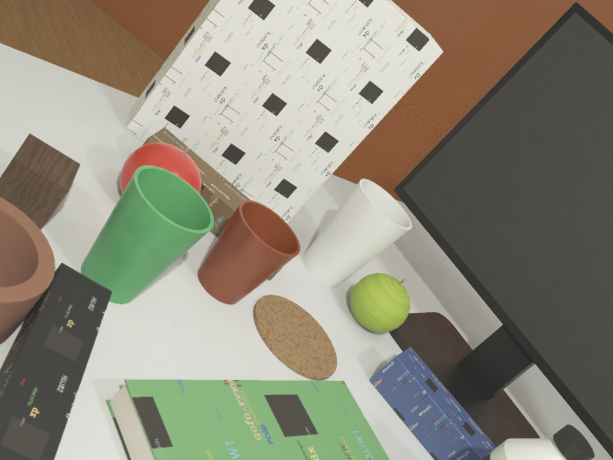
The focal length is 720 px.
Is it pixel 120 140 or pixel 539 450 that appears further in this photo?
pixel 120 140

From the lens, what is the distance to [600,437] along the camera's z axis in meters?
0.773

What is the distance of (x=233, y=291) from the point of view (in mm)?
639

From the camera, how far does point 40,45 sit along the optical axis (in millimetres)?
2511

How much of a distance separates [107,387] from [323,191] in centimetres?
59.9

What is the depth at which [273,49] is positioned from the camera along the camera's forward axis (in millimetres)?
728

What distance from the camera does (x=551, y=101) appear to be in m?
0.830

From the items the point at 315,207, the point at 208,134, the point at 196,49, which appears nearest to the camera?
the point at 196,49

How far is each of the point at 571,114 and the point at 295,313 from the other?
39.3 centimetres

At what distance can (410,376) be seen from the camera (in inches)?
27.71

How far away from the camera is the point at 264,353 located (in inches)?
24.98

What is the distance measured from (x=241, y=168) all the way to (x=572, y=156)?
0.375 meters

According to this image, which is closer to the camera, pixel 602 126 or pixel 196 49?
pixel 196 49

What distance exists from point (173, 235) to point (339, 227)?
30.9 centimetres

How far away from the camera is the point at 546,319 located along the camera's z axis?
32.05 inches

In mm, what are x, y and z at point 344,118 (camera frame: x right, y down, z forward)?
(41, -121, 777)

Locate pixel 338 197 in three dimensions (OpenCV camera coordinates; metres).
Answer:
(0.047, -0.048, 1.059)
